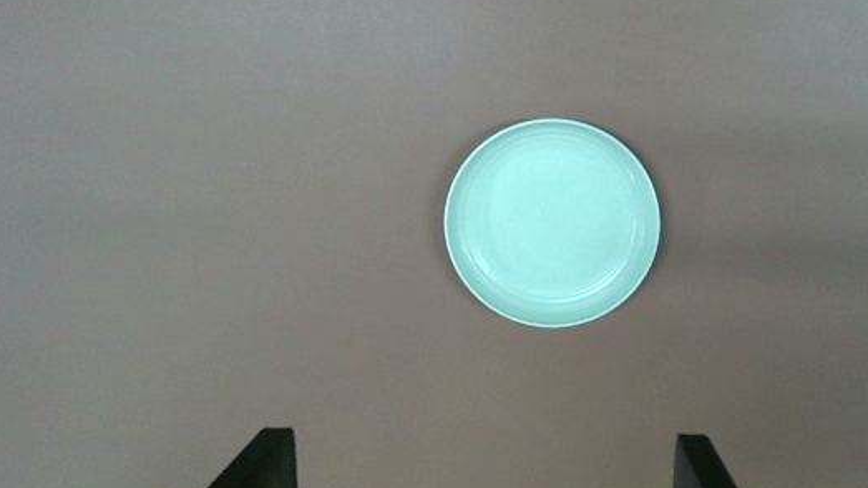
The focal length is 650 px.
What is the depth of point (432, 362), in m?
0.66
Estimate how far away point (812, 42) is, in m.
0.57
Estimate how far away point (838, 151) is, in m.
0.59
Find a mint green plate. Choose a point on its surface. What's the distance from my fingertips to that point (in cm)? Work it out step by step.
Where the fingertips would meet: at (487, 466), depth ≈ 16.4 cm
Mint green plate: at (550, 206), depth ≈ 61.4 cm
Forward = object depth - fingertip depth = 61.4 - 16.4 = 45.0 cm
Right of the fingertips ≈ 3.1 cm
Down from the fingertips ≈ -7.8 cm
Total distance = sqrt(forward^2 + right^2 + down^2) = sqrt(45.0^2 + 3.1^2 + (-7.8)^2) = 45.8 cm
